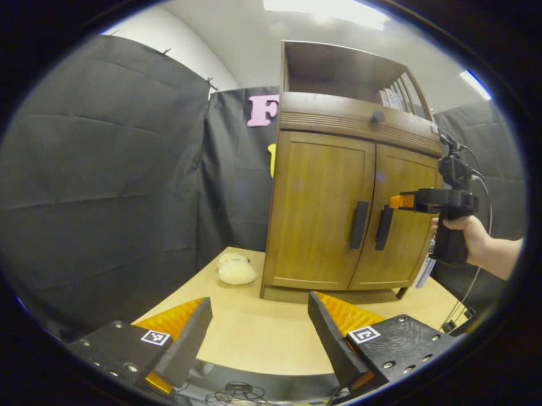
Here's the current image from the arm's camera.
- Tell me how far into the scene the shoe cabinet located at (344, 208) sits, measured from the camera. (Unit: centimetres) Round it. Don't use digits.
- forty-seven centimetres
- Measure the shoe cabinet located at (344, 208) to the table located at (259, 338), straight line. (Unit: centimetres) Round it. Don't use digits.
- forty-six centimetres
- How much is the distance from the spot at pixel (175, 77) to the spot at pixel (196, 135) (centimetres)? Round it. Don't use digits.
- fifty-nine centimetres
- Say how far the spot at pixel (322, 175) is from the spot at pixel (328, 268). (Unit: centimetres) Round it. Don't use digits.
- thirty-two centimetres
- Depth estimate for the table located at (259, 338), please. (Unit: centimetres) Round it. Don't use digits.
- thirty-four centimetres
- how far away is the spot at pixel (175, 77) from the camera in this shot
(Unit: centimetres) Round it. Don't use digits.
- eighty-eight centimetres
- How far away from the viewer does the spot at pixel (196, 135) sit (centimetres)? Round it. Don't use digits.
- one hundred twenty-four centimetres
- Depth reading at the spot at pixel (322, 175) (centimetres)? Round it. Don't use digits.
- forty-seven centimetres
